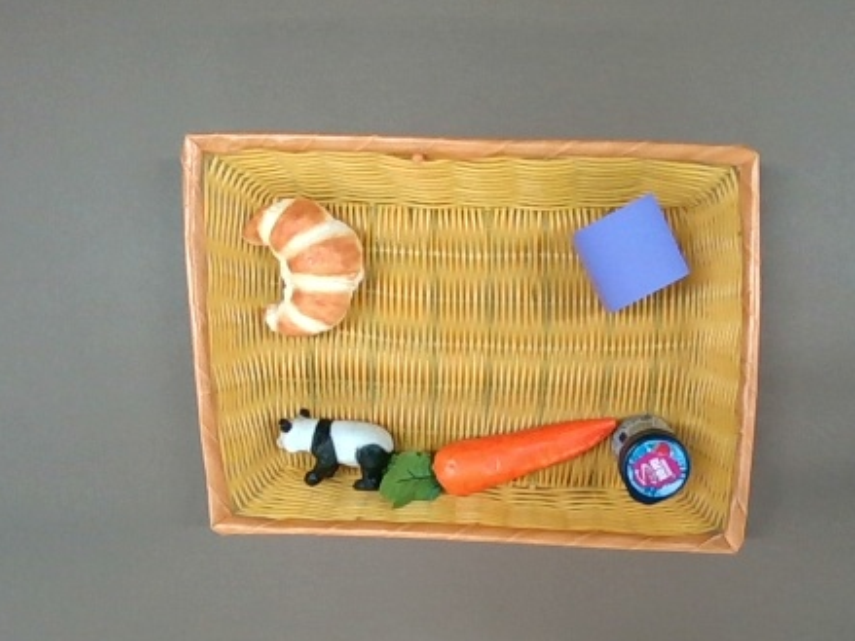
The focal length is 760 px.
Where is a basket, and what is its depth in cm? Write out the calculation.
Location: (480, 332)
Edge pixels: (193, 335), (755, 348)
Size in the image = sqrt((755 - 193)^2 + (348 - 335)^2) = 562 px
True size ≈ 40.1 cm
Distance = focal length * true size / size in the image = 760 * 40.1 / 562 = 54.2 cm
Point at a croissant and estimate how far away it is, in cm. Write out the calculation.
Location: (320, 254)
Edge pixels: (291, 199), (325, 331)
Size in the image = sqrt((325 - 291)^2 + (331 - 199)^2) = 136 px
True size ≈ 9.7 cm
Distance = focal length * true size / size in the image = 760 * 9.7 / 136 = 54.2 cm
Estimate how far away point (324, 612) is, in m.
0.635
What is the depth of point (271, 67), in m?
0.567
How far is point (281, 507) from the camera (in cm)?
58.1
